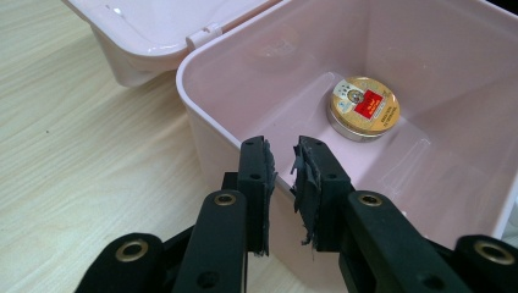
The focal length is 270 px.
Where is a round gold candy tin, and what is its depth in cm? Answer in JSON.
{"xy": [364, 105], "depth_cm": 26.5}
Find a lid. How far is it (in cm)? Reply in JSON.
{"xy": [148, 26], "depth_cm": 19.0}
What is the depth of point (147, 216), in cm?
22.0
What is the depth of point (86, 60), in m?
0.30
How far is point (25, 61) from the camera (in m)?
0.29
